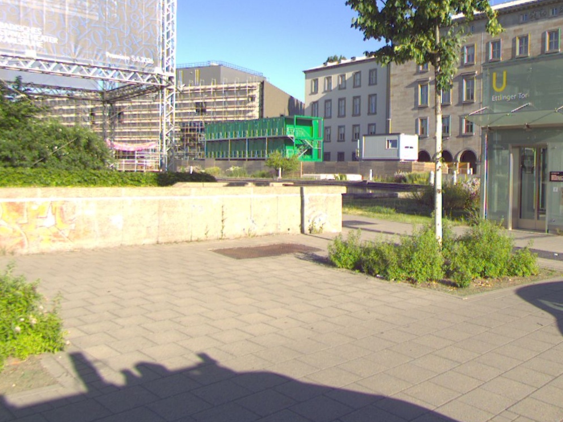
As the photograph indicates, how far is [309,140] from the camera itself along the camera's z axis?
78880 millimetres

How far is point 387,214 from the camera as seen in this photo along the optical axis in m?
16.4

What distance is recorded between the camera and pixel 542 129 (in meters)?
13.4

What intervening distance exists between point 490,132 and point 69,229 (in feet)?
34.9

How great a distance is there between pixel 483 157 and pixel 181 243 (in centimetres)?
885

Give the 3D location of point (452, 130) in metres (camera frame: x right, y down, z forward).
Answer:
(21.45, -9.69, 68.54)

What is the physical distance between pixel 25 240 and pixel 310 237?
4.67 metres

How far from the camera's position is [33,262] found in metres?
7.73

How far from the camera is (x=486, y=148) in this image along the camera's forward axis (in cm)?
1454

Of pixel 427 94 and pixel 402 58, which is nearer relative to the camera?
pixel 402 58

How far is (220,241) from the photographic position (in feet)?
32.7

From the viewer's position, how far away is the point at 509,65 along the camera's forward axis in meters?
14.0

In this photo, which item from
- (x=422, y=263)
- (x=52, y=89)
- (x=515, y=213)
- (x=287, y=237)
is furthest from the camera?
(x=52, y=89)

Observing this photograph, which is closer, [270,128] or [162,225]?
[162,225]

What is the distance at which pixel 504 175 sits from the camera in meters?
14.3

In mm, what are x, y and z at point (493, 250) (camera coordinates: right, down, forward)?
(2860, 521, 7419)

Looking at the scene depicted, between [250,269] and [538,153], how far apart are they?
9.58 m

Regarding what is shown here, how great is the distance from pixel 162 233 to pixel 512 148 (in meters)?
9.24

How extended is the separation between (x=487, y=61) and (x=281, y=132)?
6276 cm

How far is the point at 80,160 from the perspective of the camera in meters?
16.0

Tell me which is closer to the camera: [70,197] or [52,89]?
[70,197]

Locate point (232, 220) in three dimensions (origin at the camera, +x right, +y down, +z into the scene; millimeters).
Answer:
(-881, 158, 10563)

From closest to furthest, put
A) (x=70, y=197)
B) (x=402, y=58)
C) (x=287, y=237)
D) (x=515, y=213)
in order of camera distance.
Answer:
(x=402, y=58) < (x=70, y=197) < (x=287, y=237) < (x=515, y=213)
